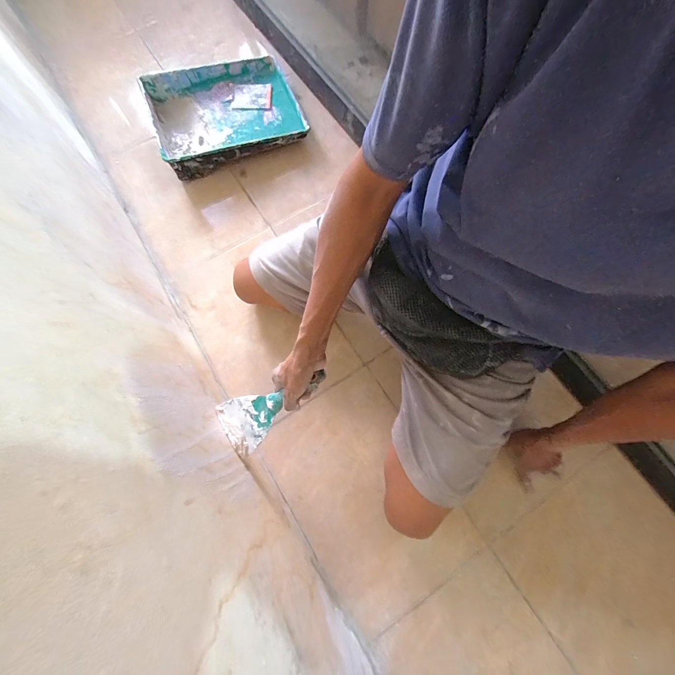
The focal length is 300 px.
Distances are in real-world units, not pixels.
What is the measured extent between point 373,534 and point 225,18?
1423 millimetres

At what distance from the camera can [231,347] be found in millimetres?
634

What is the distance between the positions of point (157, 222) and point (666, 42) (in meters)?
0.81

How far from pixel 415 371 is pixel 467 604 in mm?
423

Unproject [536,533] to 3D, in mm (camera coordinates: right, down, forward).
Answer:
(366, 360, 555)

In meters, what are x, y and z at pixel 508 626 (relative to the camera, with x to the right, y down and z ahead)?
(0.285, 0.482, 0.504)

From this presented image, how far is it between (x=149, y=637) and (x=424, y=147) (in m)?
0.41

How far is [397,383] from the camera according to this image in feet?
2.09

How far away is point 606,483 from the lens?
57.1 cm

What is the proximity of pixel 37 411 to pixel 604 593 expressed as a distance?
0.86m

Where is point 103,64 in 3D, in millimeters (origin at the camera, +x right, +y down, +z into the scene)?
(-628, -732, 810)

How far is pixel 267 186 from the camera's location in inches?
29.47

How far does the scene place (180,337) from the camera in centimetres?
57.5

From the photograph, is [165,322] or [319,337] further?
[165,322]

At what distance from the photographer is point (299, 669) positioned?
0.31 m

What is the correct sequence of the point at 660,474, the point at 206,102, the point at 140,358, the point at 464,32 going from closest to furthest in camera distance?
the point at 464,32, the point at 140,358, the point at 660,474, the point at 206,102

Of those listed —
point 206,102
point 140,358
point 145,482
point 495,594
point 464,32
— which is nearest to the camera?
point 464,32

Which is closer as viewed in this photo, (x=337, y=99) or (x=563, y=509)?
(x=563, y=509)

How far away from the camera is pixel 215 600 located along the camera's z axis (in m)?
0.27

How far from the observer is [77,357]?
0.937ft

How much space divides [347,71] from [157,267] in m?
0.75

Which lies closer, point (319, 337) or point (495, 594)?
point (319, 337)

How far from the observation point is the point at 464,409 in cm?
42.3
